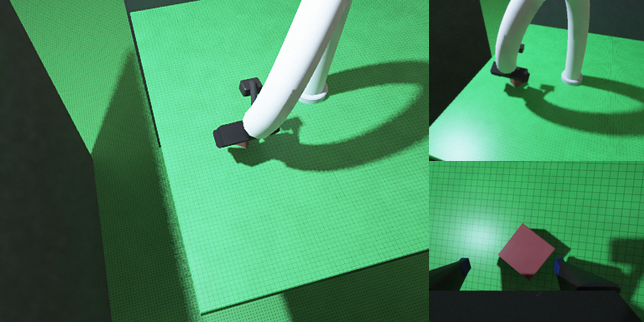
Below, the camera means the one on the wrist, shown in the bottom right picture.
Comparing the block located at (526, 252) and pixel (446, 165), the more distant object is pixel (446, 165).
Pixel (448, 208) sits 15.6 centimetres from the camera.
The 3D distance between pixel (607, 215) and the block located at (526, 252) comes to 11.4 centimetres.
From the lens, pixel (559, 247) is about 15.3 centimetres away.
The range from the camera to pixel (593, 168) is 15.4 centimetres.
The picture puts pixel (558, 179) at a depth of 15.4 centimetres.
